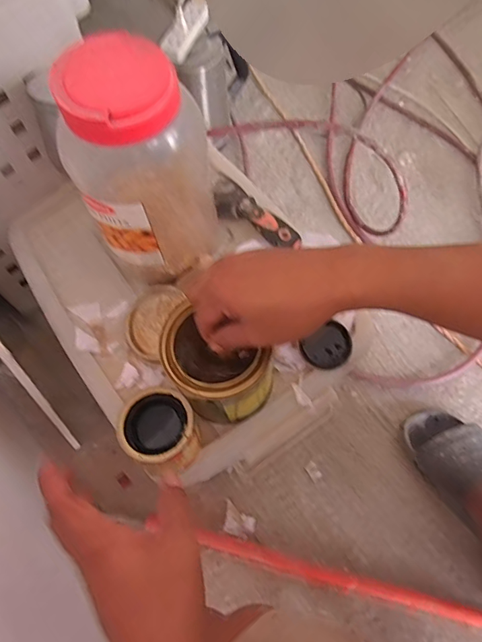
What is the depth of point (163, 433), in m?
0.434
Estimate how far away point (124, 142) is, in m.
0.426
